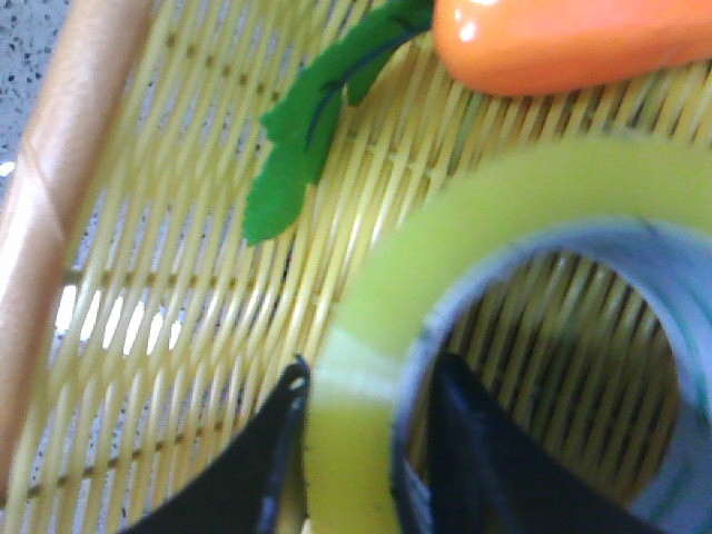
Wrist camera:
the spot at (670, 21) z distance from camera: 11.8 cm
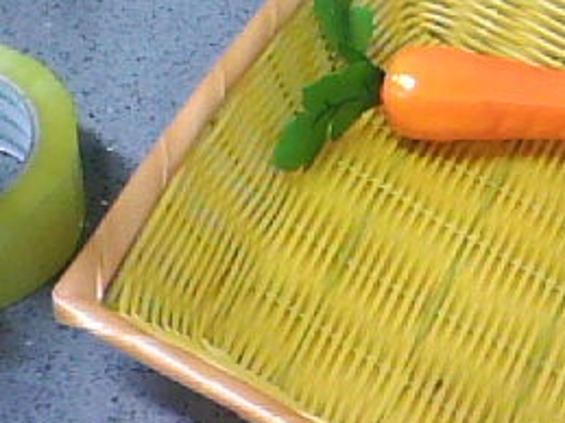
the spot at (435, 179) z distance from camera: 47.5 cm
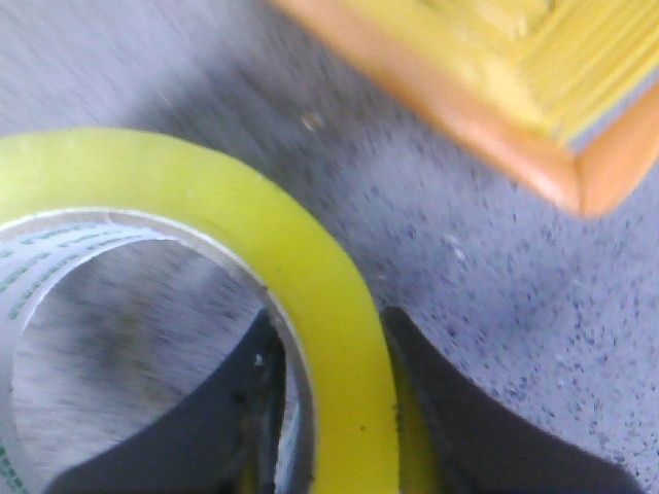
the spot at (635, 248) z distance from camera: 17.6 cm
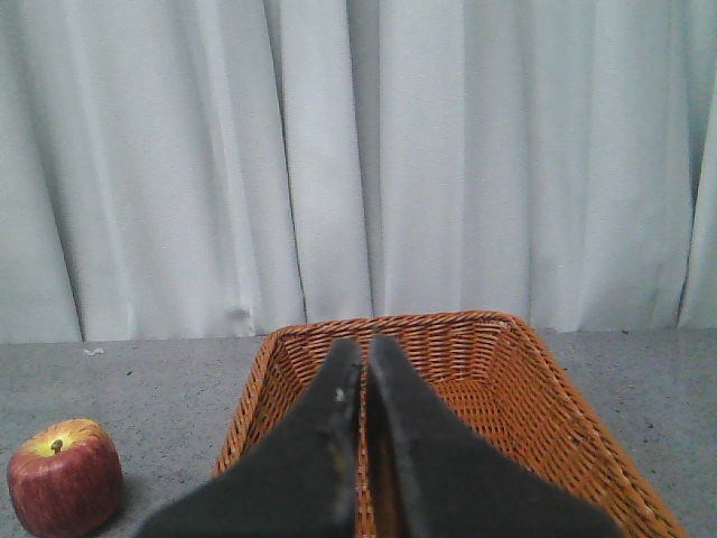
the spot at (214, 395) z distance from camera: 54.9 cm
